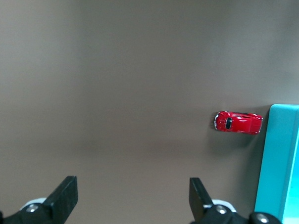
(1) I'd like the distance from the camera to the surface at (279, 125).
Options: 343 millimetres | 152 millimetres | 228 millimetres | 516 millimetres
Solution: 343 millimetres
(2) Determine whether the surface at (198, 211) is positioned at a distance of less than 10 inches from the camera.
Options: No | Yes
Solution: Yes
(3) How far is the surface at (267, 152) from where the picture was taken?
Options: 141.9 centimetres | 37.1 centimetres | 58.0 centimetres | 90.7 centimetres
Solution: 37.1 centimetres
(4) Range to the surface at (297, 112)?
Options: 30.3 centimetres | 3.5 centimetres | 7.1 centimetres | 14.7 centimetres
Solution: 30.3 centimetres
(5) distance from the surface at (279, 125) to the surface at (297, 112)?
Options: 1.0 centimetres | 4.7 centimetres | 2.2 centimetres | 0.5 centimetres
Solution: 4.7 centimetres
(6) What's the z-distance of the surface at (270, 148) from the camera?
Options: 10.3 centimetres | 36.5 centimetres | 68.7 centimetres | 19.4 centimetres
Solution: 36.5 centimetres
